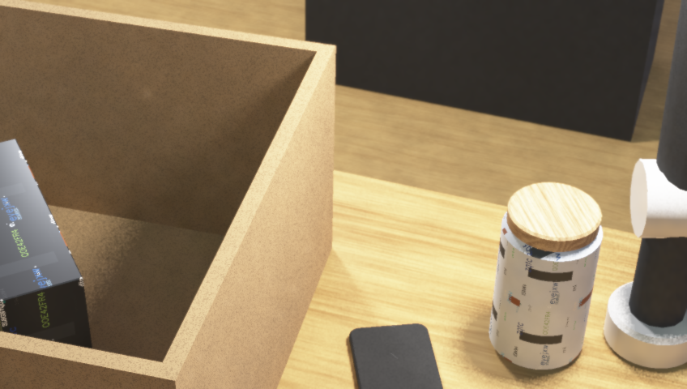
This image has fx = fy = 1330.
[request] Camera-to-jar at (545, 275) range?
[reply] 1056 mm
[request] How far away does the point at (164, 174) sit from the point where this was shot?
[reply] 1227 mm
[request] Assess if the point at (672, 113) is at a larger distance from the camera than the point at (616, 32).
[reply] no
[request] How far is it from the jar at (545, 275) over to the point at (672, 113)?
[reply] 161 mm
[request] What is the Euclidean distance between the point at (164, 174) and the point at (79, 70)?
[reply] 124 mm
